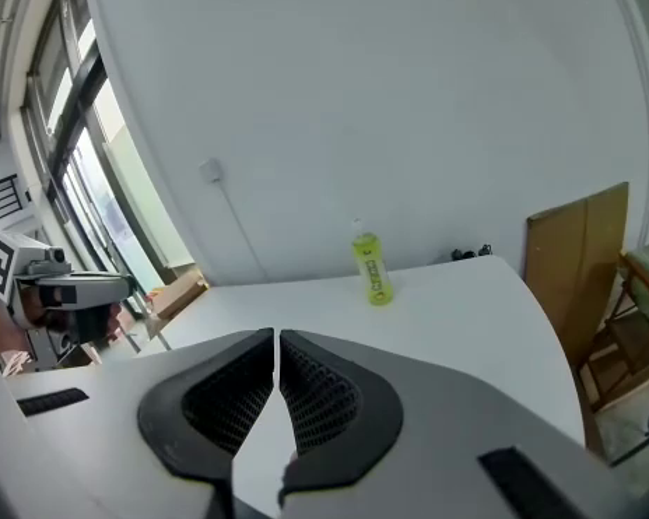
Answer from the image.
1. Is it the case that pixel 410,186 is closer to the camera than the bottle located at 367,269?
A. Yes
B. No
B
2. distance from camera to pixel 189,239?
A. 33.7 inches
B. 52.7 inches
A
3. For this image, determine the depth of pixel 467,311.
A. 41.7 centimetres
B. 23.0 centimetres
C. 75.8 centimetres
A
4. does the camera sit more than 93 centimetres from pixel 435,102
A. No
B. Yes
A
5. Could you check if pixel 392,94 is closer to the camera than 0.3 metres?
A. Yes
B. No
B
